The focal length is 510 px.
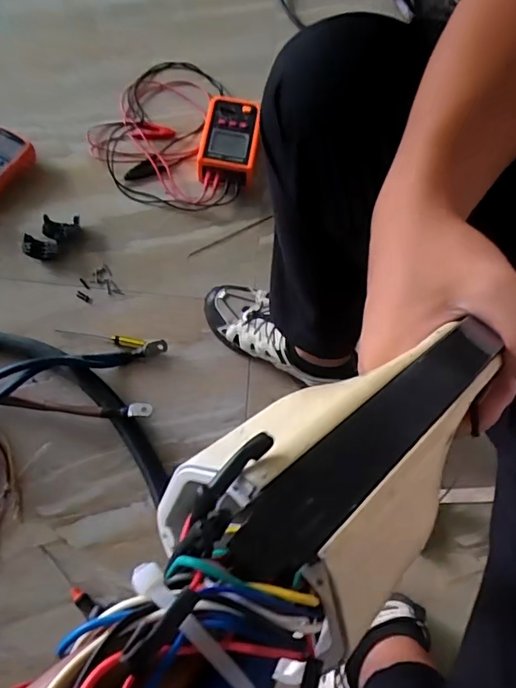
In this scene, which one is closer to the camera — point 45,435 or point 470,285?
point 470,285

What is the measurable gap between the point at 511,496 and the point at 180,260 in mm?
670

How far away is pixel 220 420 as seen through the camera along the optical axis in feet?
2.57

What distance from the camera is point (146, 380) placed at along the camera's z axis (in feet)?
2.62

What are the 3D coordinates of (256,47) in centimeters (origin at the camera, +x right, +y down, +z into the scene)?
(-0.2, -57.3, 98.9)

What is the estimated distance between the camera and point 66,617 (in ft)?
2.20

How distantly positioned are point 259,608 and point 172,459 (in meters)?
0.65

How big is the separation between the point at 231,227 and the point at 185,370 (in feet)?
0.93

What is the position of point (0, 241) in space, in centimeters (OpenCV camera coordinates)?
(-44.2, -17.5, 87.6)

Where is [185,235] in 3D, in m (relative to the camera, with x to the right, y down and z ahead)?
(-0.131, -0.195, 0.916)

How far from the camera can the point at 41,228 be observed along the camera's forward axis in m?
0.88

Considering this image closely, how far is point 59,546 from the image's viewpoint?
0.71 m

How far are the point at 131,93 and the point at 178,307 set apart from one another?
1.597 feet

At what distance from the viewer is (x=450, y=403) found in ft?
0.60

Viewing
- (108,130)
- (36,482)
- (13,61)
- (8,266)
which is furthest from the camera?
(13,61)

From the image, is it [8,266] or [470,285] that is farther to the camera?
[8,266]

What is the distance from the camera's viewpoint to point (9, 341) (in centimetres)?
79.1

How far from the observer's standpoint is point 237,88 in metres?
1.12

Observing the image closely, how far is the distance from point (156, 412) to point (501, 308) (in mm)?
627

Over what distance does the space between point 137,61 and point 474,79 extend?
1.02 metres

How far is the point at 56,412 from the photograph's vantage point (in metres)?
0.75

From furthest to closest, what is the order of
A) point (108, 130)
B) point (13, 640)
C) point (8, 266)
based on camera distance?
point (108, 130), point (8, 266), point (13, 640)

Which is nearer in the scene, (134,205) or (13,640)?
(13,640)
